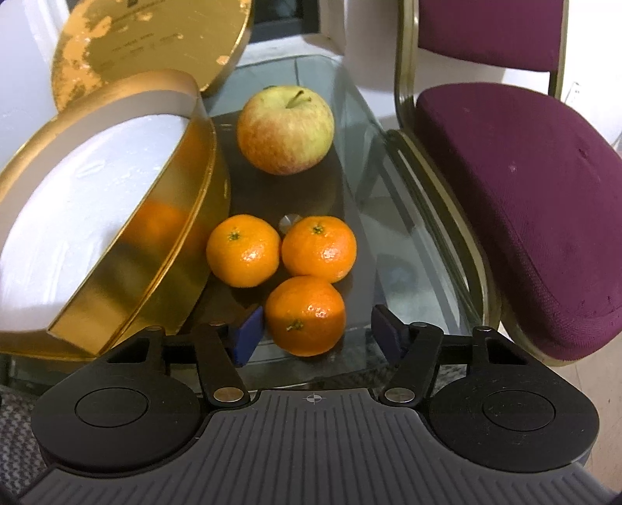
which is nearer, point (141, 126) or point (161, 416)
Tell me briefly.
Going with point (161, 416).
How far into the scene is point (331, 411), counting from the camera? Tell me briefly.
5.4 cm from the camera.
Could you tell me how far apart point (462, 450) and point (483, 373) really are? Tell me briefly.
They're about 2.8 cm apart.
Estimate how far point (331, 411) lies from point (308, 122) in the physical scene. Tell me briefly.
18.8 cm or so.
Tell me how far into the scene point (308, 122) sits, measured from the camera. Tell me briefly.
The depth is 19.4 cm.
Depth estimate for point (500, 367), please. Tell me briefly.
Estimated at 6.2 cm.
